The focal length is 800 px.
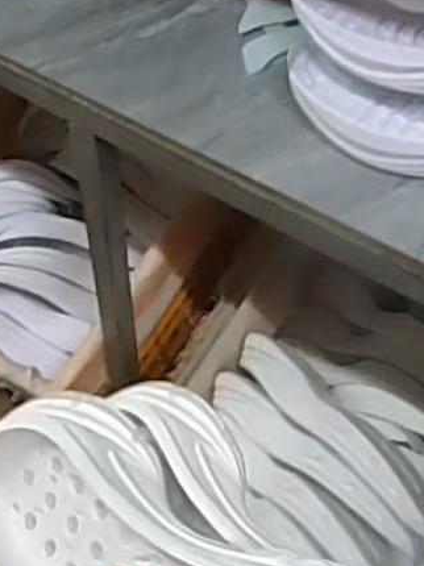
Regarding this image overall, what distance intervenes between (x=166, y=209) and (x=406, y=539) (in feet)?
1.733

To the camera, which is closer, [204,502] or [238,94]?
[204,502]

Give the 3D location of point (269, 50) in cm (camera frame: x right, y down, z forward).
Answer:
(5.0, -19.9, 67.1)

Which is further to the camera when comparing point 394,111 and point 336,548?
point 336,548

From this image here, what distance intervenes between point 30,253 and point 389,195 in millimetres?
699

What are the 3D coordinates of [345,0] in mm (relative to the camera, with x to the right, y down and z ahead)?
(109, -228, 629)

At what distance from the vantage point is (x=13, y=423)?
410 millimetres

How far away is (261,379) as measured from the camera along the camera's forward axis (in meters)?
0.947

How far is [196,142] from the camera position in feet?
2.016

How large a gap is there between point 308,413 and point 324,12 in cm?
45.1

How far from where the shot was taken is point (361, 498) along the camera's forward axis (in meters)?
0.846

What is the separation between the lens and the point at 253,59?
0.665 m

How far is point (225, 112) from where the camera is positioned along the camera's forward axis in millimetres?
629

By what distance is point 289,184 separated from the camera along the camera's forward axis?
1.940 ft

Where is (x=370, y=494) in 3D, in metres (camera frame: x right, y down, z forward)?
(0.158, 0.208, 0.844)

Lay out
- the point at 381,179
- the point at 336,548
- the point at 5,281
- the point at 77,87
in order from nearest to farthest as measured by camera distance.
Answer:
the point at 381,179, the point at 77,87, the point at 336,548, the point at 5,281

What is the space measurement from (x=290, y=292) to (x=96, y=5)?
50.8 cm

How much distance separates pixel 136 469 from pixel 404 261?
0.842 feet

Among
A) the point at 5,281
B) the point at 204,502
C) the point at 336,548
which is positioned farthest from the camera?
the point at 5,281

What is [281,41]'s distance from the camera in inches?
26.61

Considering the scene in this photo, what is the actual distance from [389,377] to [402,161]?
47.6 cm

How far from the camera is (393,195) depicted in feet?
1.905

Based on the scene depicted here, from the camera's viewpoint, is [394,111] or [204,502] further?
[394,111]
